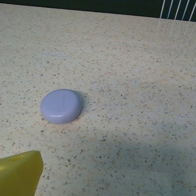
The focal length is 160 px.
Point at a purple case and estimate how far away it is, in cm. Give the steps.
Location: (61, 106)
Endpoints: (40, 106), (81, 106)
Size in pixels = 81 − 40 = 41 px
Physical size ≈ 4.9 cm
Depth = focal length × physical size ÷ size in pixels = 160 × 4.9 ÷ 41 = 19.1 cm
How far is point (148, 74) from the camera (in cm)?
26.3
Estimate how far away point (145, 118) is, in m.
0.207
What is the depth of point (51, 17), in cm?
37.7
